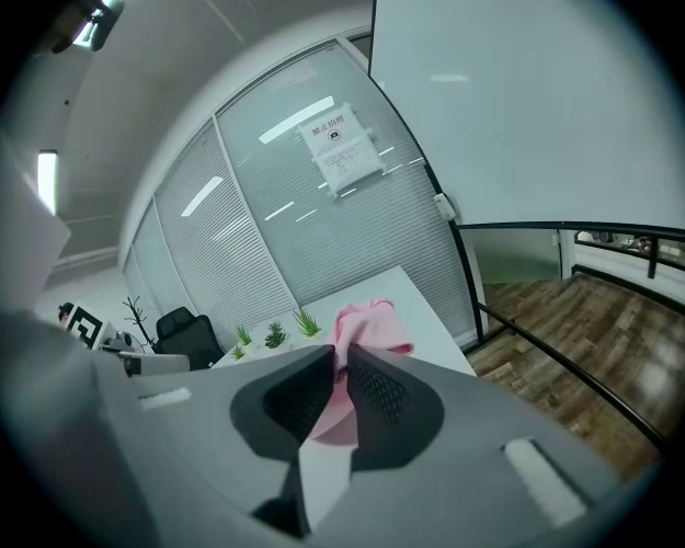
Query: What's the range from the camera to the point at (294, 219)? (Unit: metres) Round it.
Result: The depth is 0.93 metres.
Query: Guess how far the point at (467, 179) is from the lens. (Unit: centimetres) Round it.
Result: Roughly 44 centimetres.
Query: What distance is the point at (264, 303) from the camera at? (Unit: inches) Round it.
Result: Around 44 inches.
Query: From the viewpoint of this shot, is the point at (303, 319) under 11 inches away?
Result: No.
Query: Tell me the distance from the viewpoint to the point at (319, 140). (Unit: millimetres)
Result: 772 millimetres, roughly.
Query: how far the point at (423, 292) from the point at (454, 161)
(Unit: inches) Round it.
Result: ~28 inches
